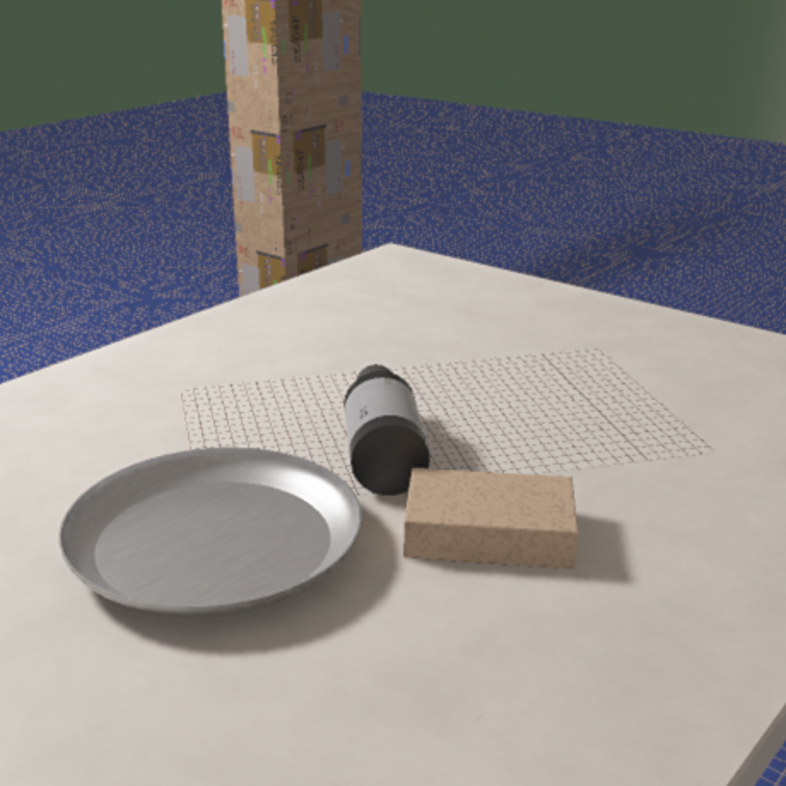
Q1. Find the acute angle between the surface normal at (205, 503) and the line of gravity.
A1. 0 degrees

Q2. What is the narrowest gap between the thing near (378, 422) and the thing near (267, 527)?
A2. 11 mm

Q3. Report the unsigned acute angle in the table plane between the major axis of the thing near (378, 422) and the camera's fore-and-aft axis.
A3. 5 degrees

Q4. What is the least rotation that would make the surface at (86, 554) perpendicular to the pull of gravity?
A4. 28 degrees

